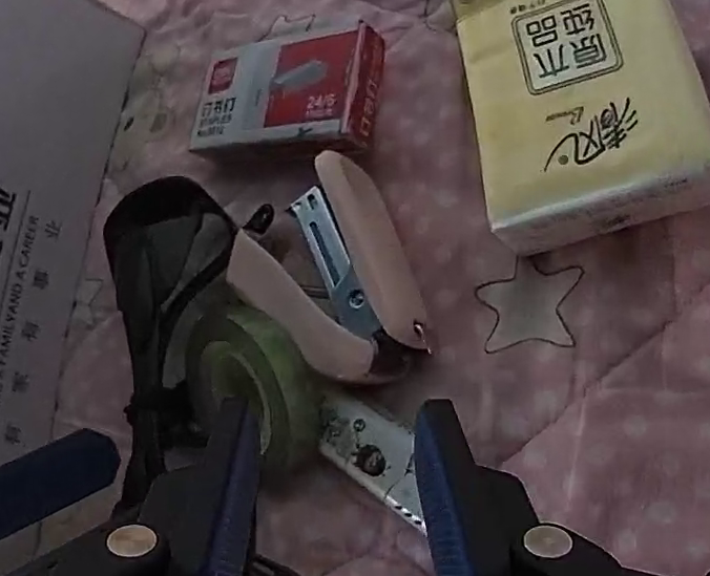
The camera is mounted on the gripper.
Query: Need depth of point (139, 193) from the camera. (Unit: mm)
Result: 205 mm.
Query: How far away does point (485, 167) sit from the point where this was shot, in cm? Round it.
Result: 14 cm.
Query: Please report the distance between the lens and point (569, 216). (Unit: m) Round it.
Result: 0.13 m.
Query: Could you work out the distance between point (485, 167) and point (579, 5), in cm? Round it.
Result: 4 cm.
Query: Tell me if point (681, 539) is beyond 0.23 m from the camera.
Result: No.
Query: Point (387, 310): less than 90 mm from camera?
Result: No.
